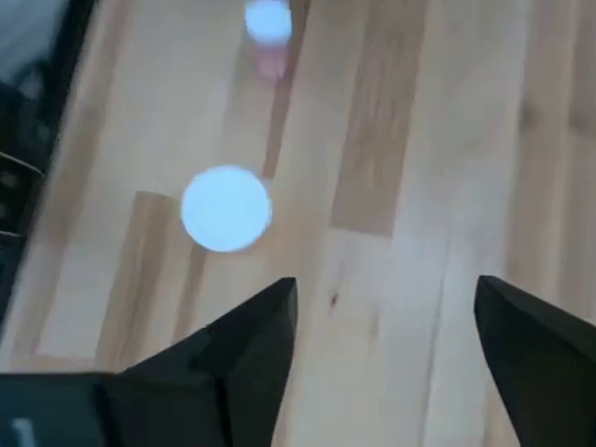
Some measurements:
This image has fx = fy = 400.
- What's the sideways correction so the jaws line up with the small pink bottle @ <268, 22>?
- Close to 59 mm to the left.
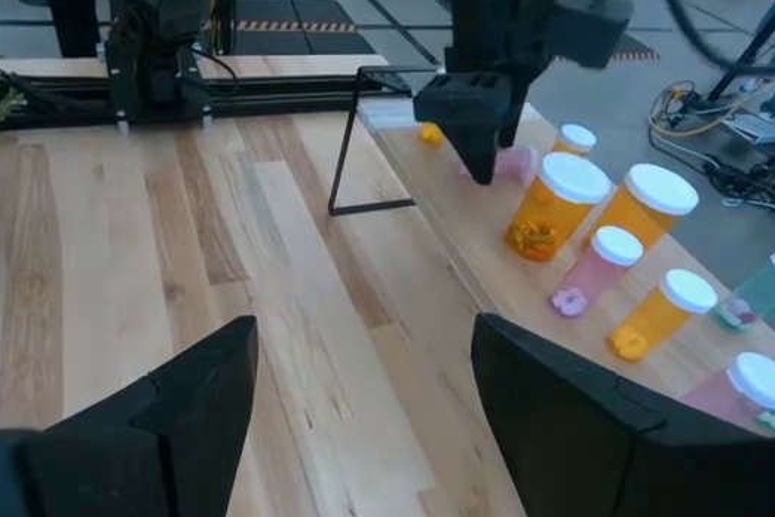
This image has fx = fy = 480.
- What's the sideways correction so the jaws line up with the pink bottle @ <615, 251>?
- Close to 156 mm to the right.
